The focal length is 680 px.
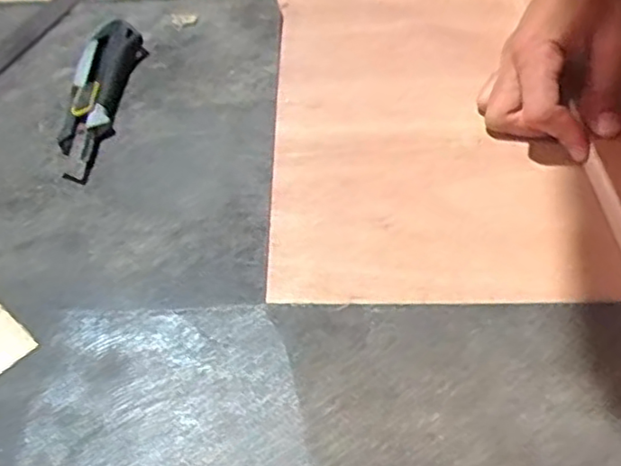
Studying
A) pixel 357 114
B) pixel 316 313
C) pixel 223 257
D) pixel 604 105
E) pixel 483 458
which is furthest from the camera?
pixel 357 114

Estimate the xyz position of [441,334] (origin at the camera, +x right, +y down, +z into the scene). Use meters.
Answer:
(0.069, 0.054, 0.359)

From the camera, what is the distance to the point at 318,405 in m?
0.33

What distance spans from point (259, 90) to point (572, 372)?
0.30m

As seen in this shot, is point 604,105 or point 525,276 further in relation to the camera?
point 604,105

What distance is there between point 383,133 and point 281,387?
21.7 centimetres

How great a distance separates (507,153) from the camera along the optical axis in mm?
463

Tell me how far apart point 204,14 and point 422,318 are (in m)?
0.35

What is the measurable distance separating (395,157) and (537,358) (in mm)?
173

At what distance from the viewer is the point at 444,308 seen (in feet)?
1.21

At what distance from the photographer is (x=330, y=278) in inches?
15.44

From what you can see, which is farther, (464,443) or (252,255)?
(252,255)

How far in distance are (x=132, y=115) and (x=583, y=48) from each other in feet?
1.03

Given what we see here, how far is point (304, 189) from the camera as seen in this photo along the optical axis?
44.7 cm

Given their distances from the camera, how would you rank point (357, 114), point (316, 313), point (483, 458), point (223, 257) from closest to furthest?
1. point (483, 458)
2. point (316, 313)
3. point (223, 257)
4. point (357, 114)

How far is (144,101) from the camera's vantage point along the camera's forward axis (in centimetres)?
51.1

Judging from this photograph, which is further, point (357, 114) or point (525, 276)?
point (357, 114)

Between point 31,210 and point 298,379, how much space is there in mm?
218

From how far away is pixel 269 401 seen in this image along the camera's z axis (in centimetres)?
33.4

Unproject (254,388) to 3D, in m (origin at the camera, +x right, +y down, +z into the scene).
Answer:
(-0.028, 0.078, 0.338)

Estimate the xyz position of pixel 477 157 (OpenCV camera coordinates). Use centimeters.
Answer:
(11.3, -5.1, 46.0)

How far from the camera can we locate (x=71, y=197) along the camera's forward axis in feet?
1.46

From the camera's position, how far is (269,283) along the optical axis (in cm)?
38.8
